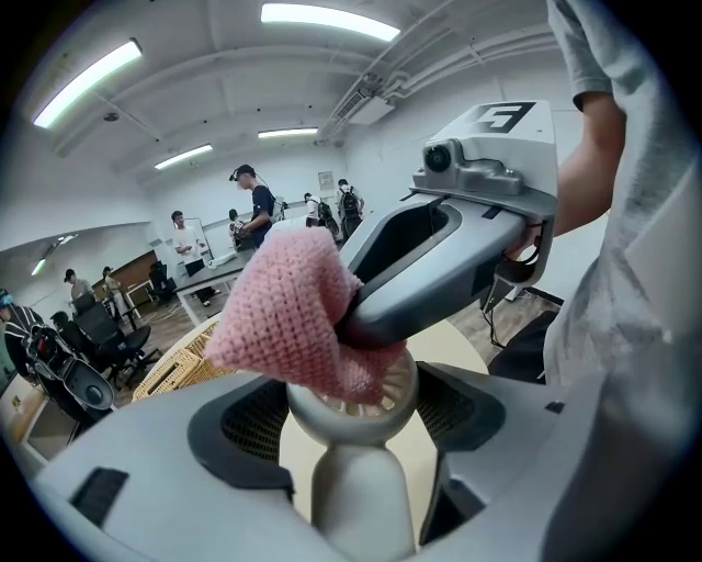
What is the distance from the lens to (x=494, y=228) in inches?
2.89

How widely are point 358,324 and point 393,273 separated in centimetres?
3.1

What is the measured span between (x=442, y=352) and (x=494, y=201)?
1.158 ft

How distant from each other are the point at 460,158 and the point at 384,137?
4.140m

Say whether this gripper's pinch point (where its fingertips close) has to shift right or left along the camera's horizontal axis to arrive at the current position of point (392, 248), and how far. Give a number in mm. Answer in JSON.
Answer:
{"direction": "right", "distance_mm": 23}

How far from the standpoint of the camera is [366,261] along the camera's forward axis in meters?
0.105

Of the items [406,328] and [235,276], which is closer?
[406,328]

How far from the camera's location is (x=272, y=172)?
12.030 ft

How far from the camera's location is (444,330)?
399 mm

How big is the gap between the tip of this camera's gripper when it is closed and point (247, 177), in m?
2.107

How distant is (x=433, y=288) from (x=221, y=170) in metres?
5.353

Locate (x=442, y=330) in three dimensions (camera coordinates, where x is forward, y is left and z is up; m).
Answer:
(0.400, -0.246, -0.123)

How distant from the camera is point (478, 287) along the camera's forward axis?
79 millimetres

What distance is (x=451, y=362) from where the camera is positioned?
309 mm

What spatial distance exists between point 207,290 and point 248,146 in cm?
360.4

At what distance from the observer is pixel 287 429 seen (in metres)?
0.231

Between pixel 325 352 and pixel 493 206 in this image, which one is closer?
pixel 325 352

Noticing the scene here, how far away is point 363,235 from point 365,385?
94 millimetres

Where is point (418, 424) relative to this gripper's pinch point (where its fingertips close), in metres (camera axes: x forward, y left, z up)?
(0.108, -0.107, -0.181)

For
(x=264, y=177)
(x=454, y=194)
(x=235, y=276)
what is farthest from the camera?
(x=264, y=177)

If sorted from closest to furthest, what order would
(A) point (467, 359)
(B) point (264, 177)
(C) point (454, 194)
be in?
(C) point (454, 194) < (A) point (467, 359) < (B) point (264, 177)

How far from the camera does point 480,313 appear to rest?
1504 millimetres

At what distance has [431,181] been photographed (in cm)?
11.6

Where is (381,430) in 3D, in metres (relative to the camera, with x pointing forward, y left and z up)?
(0.041, -0.010, -0.046)

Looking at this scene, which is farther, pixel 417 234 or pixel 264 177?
pixel 264 177

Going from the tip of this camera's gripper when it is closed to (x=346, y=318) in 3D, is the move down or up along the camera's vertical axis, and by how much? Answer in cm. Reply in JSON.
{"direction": "up", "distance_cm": 3.8}

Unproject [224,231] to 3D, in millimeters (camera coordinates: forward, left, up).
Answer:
(3703, 3360, 1439)
